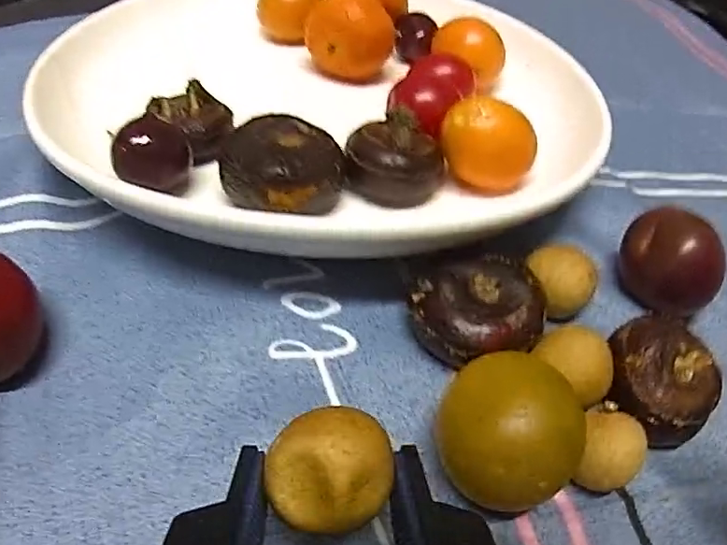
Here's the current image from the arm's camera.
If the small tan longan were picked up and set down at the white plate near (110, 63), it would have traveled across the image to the left.
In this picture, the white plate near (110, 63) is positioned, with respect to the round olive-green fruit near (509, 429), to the left.
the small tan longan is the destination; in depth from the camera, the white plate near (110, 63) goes closer
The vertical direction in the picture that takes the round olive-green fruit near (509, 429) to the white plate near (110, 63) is up.
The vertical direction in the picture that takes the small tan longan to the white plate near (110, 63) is up.
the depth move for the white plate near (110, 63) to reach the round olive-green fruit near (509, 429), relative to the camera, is closer
